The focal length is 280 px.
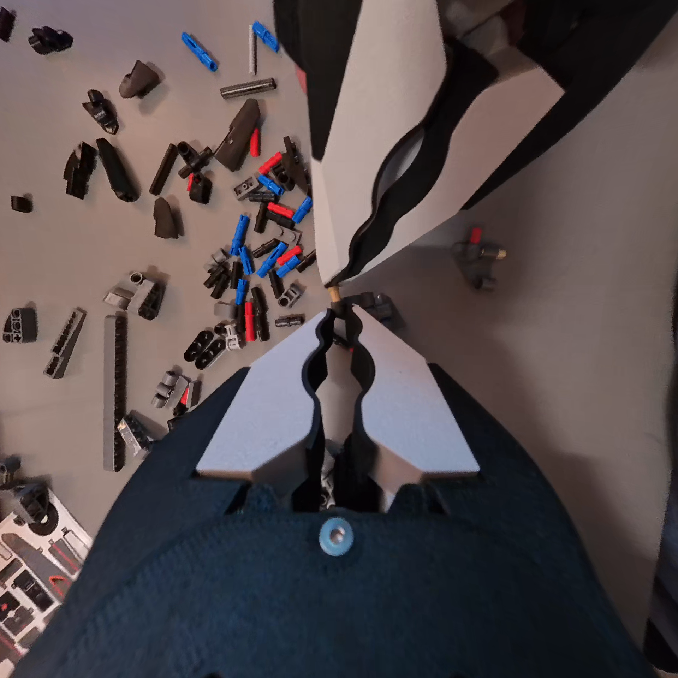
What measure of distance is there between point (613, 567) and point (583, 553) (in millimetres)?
183

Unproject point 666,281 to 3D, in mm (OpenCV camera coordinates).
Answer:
(170, -30, 147)

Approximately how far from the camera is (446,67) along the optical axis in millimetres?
72

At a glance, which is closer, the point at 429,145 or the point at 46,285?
the point at 429,145

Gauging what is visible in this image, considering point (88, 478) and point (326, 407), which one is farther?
point (88, 478)

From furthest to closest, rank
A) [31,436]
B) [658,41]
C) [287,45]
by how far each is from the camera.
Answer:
1. [31,436]
2. [658,41]
3. [287,45]

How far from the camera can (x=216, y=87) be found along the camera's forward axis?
0.166m

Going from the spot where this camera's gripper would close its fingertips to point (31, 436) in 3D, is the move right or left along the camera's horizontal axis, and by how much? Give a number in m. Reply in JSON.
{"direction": "left", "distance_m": 0.215}

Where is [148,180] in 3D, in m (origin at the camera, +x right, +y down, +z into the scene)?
(-0.117, -0.097, 0.175)

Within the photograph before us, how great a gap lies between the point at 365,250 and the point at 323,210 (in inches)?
1.13

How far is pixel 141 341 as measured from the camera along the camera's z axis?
0.184 m

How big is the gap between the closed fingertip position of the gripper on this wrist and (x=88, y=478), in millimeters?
211

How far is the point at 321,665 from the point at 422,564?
0.019 metres

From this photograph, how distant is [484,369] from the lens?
6.37 inches

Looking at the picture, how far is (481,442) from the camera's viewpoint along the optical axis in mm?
69

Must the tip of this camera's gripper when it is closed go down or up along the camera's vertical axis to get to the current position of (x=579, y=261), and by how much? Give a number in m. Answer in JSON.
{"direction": "up", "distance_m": 0.026}

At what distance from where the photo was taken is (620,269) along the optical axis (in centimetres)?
14.9

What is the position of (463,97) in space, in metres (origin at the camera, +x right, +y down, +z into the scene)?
(0.035, -0.068, 0.080)

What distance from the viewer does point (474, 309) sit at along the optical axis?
160 mm

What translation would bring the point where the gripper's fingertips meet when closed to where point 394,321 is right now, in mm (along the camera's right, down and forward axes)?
(32, 6, 14)

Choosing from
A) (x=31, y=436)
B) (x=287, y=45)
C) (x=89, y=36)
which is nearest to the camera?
(x=287, y=45)

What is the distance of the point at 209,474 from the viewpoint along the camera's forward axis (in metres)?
0.063

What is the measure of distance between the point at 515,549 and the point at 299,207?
0.166m

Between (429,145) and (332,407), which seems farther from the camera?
(332,407)

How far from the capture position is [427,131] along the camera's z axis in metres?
0.095
